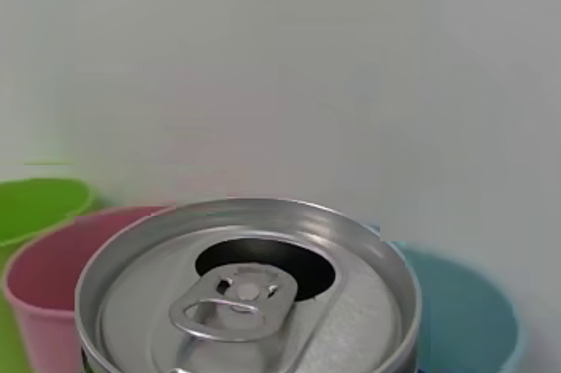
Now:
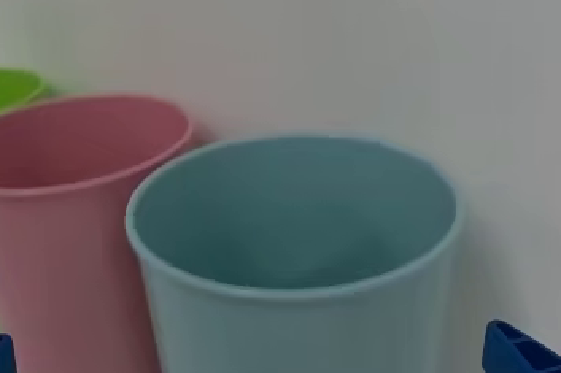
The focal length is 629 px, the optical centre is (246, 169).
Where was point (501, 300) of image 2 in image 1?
out of view
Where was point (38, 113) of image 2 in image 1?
[91, 226]
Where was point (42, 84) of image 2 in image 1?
[90, 195]
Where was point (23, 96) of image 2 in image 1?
[71, 205]
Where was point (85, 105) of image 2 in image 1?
[135, 217]
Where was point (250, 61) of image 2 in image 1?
[297, 173]
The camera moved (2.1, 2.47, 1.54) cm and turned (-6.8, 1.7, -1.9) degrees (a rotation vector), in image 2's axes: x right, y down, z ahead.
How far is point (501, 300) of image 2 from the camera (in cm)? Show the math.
Same point in image 1: out of view, so can't triangulate
Depth by eye ≈ 37.6 cm
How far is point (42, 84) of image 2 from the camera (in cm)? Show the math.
Same point in image 1: (90, 195)
Lens distortion: small
Corrected for the turn = (90, 195) rotated by (6.8, -1.7, 1.9) degrees = (70, 115)
Disparity in y = 115 - 84 = 31 px
Pixels from centre = 115 - 169 = -54 px
Depth = (focal length * move down - pixels from centre * move ahead) / disparity = (629 * 2.47 - (-54) * 1.54) / 31 = (1553.63 - (-83.16)) / 31 = 1636.79 / 31 = 52.8 cm
